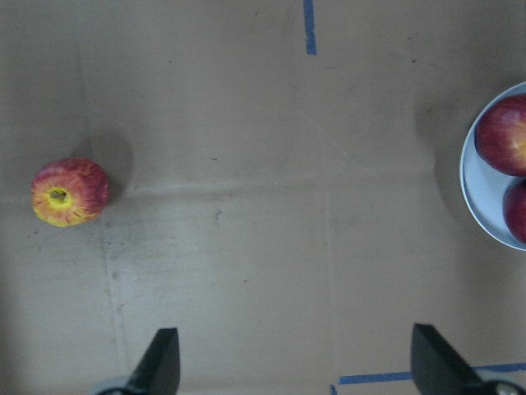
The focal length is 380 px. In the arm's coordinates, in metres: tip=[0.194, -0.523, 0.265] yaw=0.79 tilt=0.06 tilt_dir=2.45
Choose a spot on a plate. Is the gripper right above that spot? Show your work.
Plate: at (485, 185)
Spot straight below the gripper: (277, 237)
Offset right in the image ≈ 0.230 m
Offset up in the image ≈ 0.053 m
Image right, in the arm's axes = (cos(yaw), sin(yaw)) = (cos(0.79), sin(0.79)) = (0.704, 0.710)
Image up, in the arm's axes = (-sin(yaw), cos(yaw)) = (-0.710, 0.704)
Move = offset right · image right + offset up · image up = 0.230 · (0.704, 0.710) + 0.053 · (-0.710, 0.704) = (0.124, 0.201) m
New position = tip + move = (0.194, -0.523) + (0.124, 0.201) = (0.318, -0.322) m
Distance to move = √(0.124² + 0.201²) = 0.236 m
Lined up (within 0.02 m)? 0.236 ≥ 0.02, so no
